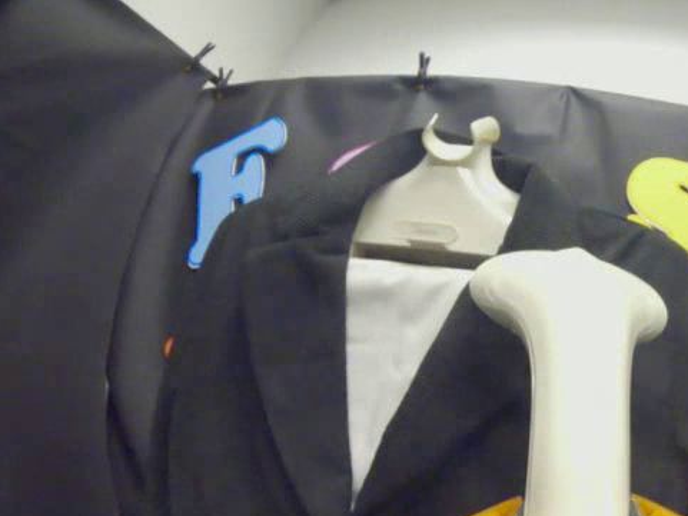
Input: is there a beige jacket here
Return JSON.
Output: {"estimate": false}
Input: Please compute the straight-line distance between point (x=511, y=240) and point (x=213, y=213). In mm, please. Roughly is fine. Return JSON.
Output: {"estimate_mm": 818}
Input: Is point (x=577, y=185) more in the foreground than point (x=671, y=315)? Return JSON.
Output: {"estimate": false}
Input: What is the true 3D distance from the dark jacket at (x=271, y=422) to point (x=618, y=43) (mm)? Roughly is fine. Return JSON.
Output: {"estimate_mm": 1452}
